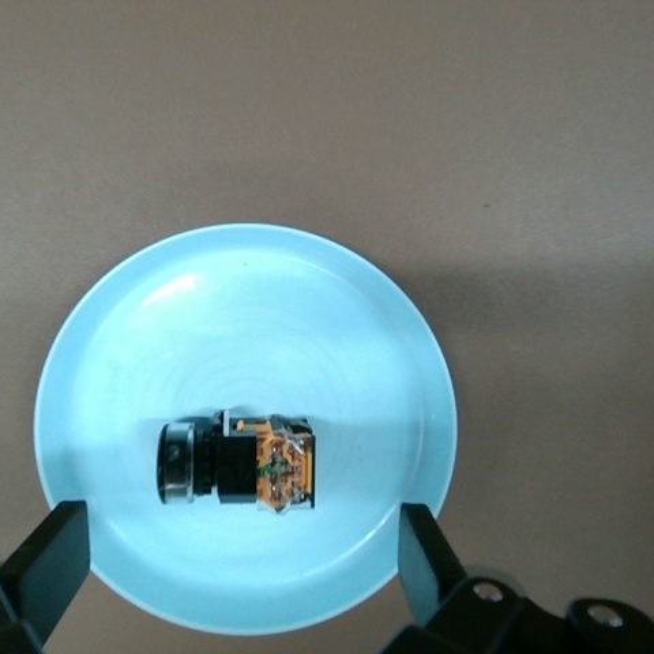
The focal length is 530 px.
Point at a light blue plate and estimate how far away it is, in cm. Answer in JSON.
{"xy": [243, 319], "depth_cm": 23.7}
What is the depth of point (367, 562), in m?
0.25
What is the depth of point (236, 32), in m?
0.23
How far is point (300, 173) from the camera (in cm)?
24.1
